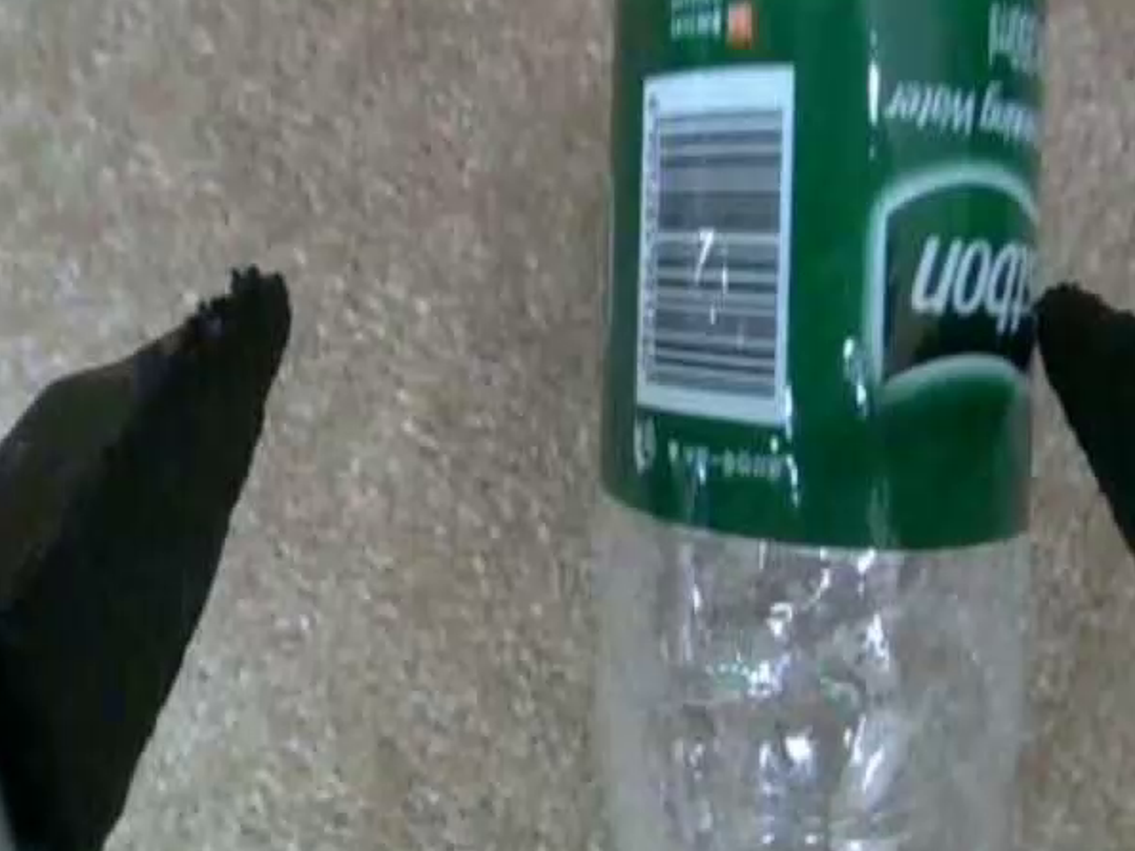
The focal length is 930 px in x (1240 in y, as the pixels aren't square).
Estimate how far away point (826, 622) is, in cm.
11.4
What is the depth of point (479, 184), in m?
0.175
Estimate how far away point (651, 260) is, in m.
0.119
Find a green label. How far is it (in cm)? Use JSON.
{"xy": [830, 96], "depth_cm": 10.9}
